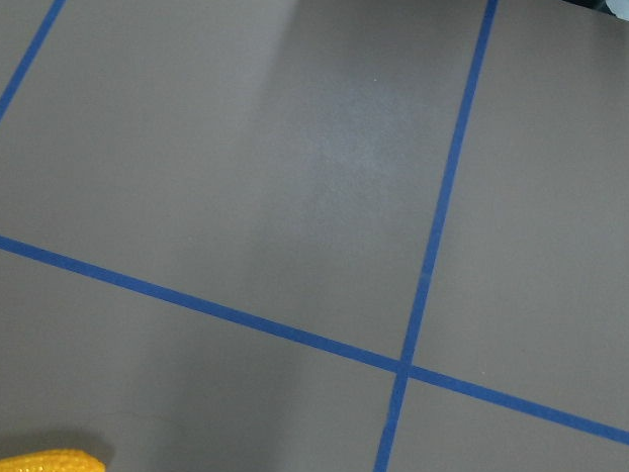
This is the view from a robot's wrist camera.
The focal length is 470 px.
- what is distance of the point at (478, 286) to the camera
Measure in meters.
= 0.400
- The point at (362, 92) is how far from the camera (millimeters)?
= 436
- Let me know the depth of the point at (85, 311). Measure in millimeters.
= 376
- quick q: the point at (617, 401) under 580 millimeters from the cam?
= yes
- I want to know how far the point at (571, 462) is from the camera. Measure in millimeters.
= 372
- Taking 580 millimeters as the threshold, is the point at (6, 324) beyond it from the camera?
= no
